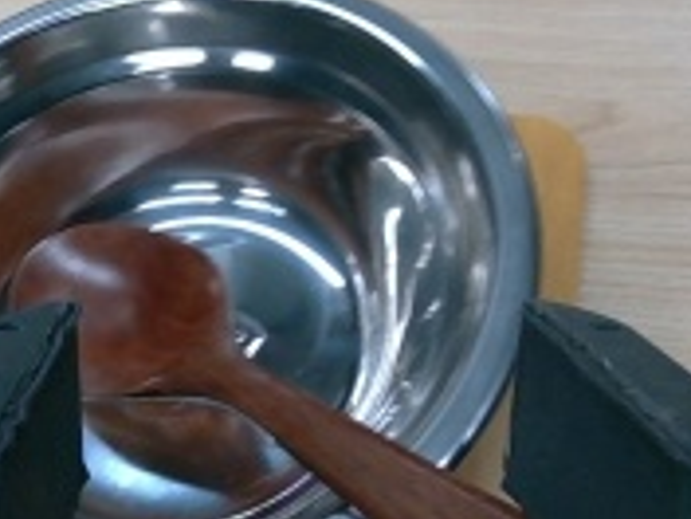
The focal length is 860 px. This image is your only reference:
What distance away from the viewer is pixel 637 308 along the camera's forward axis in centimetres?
19.0

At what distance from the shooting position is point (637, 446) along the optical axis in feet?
0.26

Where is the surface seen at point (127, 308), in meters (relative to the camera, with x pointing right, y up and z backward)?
(-0.044, -0.010, -0.166)

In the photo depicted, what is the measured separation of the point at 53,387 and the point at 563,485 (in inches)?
2.11

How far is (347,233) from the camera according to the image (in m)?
0.18

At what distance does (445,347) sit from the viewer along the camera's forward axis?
145 mm

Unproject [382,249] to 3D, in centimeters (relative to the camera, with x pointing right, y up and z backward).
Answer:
(0.7, 0.2, -17.7)

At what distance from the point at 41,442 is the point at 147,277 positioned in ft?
0.30

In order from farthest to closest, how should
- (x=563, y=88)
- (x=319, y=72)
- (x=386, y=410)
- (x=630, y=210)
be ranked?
(x=563, y=88) > (x=630, y=210) > (x=319, y=72) > (x=386, y=410)

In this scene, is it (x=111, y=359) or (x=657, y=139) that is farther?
(x=657, y=139)

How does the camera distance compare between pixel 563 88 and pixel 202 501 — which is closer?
pixel 202 501

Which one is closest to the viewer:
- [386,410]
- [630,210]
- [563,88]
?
[386,410]

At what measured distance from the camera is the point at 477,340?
0.13 meters

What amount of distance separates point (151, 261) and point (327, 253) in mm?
39

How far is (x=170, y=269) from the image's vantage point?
0.17m

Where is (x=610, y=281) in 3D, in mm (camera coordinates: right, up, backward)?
(56, -5, -193)

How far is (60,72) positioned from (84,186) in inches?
1.01

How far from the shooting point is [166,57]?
0.19 metres

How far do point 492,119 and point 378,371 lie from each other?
0.169ft

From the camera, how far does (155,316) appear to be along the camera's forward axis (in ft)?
0.54

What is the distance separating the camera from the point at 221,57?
7.29 inches

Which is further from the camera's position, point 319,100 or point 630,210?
point 630,210

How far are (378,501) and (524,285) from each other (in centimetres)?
4.8
